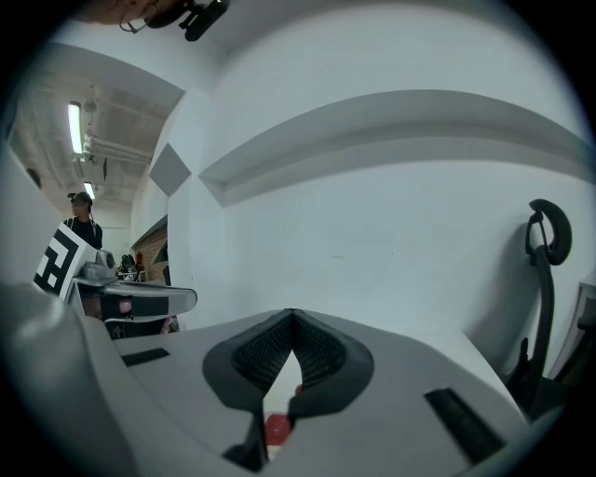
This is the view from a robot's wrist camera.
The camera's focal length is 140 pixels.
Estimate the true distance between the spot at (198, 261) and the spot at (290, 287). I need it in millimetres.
The distance is about 444 millimetres.
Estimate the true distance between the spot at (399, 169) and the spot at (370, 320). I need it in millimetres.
The distance is about 502 millimetres.
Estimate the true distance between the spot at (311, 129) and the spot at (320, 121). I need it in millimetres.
The distance is about 44 millimetres.
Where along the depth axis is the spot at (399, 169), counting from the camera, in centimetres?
I'd estimate 36.4 centimetres.
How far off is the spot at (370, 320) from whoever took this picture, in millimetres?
401 millimetres, roughly.
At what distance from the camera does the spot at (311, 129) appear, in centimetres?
40.7 centimetres from the camera.
